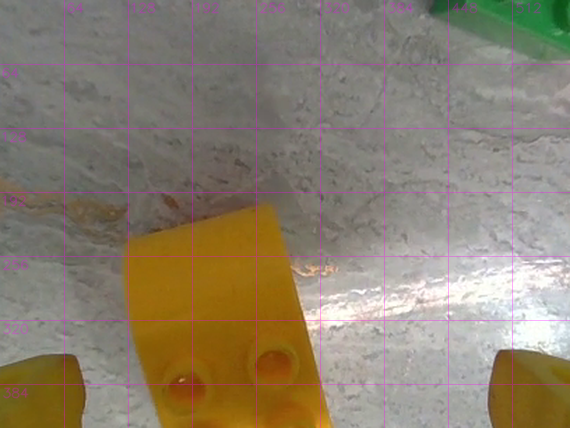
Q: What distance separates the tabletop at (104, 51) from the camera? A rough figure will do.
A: 12 centimeters
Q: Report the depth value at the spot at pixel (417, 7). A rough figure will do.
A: 13 centimeters
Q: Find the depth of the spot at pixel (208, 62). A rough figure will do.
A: 13 centimeters
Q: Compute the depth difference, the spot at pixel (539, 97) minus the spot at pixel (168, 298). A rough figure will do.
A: 4 centimeters
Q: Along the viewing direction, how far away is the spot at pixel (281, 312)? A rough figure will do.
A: 10 centimeters
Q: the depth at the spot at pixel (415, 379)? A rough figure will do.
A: 15 centimeters
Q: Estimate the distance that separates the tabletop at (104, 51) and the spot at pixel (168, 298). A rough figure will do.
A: 6 centimeters
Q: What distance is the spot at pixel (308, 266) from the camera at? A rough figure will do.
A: 14 centimeters
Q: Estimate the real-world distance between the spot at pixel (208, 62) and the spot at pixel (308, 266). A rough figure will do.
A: 6 centimeters
